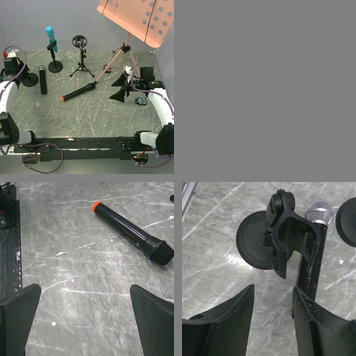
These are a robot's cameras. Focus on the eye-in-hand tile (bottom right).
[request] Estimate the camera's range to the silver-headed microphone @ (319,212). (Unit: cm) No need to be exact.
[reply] The estimated depth of the silver-headed microphone @ (319,212) from the camera is 28cm.
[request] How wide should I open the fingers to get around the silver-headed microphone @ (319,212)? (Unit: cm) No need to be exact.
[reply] The estimated width of the silver-headed microphone @ (319,212) is 5cm.
